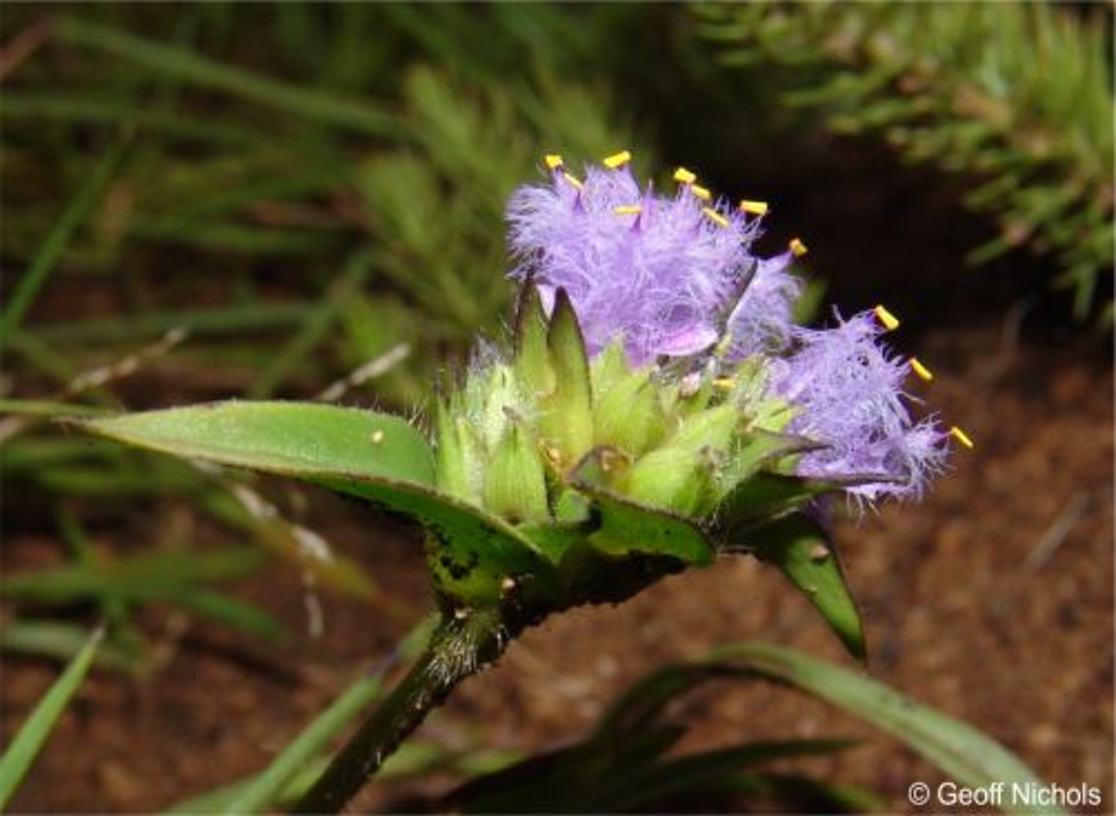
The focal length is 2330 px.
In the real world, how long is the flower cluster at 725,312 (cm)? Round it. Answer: Approximately 3 centimeters
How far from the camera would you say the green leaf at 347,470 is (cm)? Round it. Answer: Approximately 12 centimeters
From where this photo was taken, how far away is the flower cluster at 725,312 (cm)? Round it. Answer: Approximately 13 centimeters
